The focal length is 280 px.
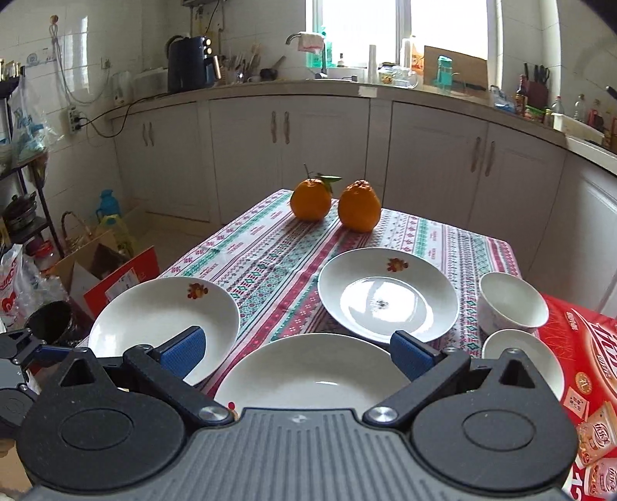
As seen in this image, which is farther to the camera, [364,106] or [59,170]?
[59,170]

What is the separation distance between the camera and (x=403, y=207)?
112.9cm

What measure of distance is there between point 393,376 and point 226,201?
4.494 ft

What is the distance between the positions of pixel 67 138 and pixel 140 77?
0.572 meters

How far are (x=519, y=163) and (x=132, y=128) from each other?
2.008 meters

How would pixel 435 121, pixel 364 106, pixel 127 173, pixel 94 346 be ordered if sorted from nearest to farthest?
1. pixel 94 346
2. pixel 435 121
3. pixel 364 106
4. pixel 127 173

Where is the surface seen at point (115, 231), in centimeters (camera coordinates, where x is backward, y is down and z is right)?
(-117.0, -15.7, -87.3)

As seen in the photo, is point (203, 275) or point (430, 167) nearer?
point (203, 275)

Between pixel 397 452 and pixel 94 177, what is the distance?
2.017m

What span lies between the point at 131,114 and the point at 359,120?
1.334 m

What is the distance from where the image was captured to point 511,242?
3.249 ft

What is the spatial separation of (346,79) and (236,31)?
796mm

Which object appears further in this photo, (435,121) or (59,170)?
(59,170)

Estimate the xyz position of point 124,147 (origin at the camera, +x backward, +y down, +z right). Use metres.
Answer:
(-1.504, -0.758, -1.127)

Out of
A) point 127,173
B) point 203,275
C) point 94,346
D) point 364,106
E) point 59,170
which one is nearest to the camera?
point 94,346

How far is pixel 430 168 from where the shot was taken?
3.280 ft

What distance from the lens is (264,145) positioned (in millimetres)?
1208

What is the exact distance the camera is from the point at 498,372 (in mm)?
70

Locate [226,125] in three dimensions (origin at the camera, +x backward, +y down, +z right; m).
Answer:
(-1.209, -0.654, -0.338)

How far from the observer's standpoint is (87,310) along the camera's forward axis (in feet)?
2.366

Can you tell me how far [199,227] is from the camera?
1.612 metres

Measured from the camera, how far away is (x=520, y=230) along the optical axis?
94.9 cm

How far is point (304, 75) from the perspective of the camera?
1383 millimetres
